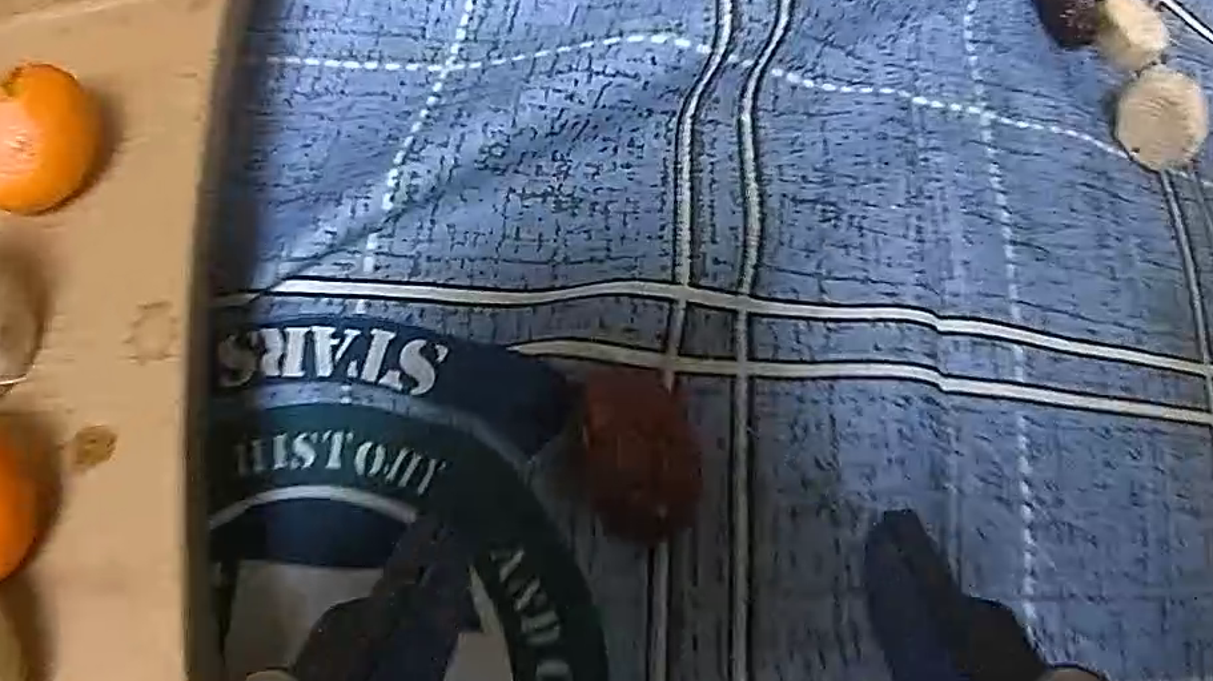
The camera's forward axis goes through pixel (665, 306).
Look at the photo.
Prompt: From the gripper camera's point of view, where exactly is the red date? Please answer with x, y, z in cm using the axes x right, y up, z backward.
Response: (-0.5, -2.8, -14.8)

